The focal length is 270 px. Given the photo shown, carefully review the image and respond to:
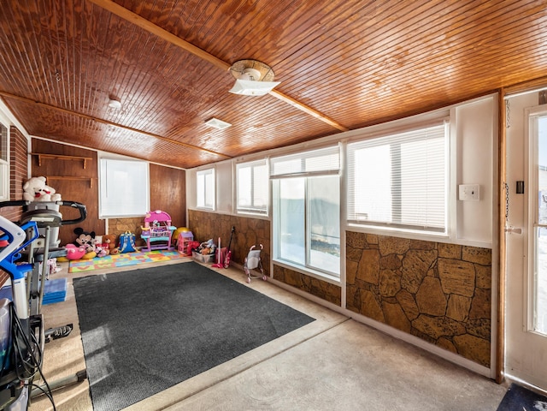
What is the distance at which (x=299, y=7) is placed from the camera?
4.86ft

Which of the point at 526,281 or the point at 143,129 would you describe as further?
the point at 143,129

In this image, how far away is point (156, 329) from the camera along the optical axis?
2.97m

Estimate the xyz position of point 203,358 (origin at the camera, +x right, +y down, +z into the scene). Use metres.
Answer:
(-0.64, 1.40, 2.45)

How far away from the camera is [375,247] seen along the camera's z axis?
3.03 m

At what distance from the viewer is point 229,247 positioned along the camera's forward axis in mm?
5785

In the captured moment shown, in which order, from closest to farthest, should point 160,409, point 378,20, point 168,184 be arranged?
point 378,20 → point 160,409 → point 168,184

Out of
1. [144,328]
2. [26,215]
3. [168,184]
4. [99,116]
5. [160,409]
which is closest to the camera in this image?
[160,409]

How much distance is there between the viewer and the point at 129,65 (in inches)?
90.6

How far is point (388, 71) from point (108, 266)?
598cm

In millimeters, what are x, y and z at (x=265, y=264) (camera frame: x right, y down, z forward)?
(-147, 1059, 4812)

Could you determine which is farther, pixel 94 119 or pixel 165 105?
pixel 94 119

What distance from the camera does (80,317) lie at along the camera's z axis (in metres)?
3.22

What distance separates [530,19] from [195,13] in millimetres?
1846

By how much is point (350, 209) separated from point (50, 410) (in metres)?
3.23

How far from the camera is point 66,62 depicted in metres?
2.34

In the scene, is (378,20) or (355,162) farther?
(355,162)

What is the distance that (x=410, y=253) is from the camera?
2.72m

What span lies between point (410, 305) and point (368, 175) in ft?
4.78

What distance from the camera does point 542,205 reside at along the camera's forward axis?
2.06 m

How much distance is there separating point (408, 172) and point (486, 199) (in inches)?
27.7

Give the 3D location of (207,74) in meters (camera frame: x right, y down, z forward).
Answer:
(-0.58, -1.15, 2.32)

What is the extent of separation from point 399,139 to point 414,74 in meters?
0.88
